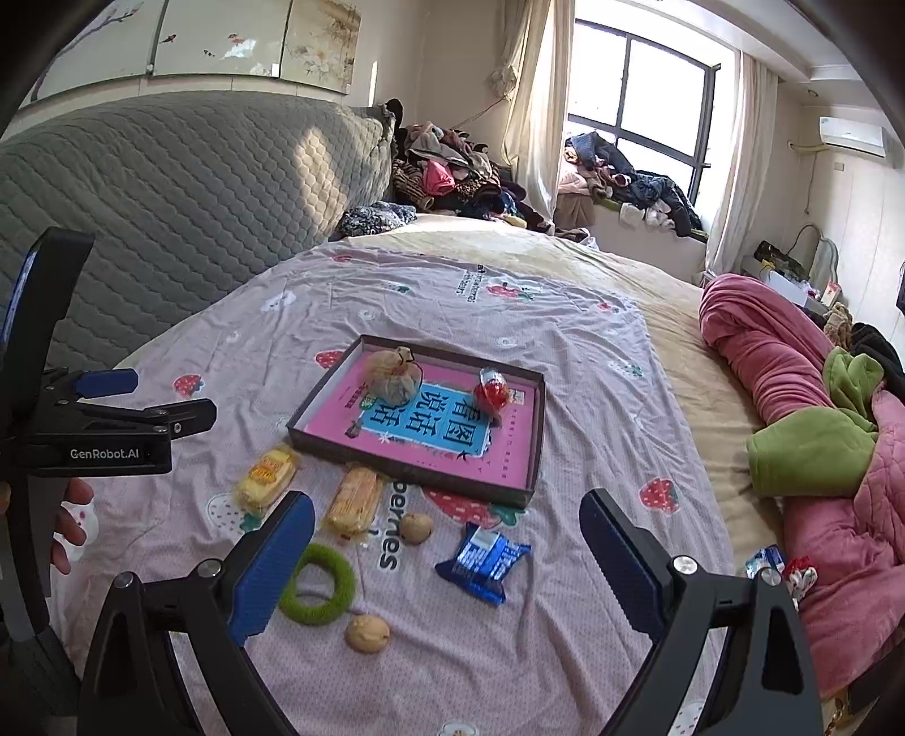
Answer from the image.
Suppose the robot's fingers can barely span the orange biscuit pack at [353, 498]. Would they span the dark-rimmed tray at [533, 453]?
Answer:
no
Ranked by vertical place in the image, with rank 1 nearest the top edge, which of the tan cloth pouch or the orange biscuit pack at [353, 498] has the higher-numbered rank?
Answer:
the orange biscuit pack
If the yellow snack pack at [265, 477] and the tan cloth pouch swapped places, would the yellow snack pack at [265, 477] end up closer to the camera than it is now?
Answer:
no
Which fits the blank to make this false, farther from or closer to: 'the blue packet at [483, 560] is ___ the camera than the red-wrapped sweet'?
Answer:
farther from
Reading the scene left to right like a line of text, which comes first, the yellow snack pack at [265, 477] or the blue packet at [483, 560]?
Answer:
the yellow snack pack
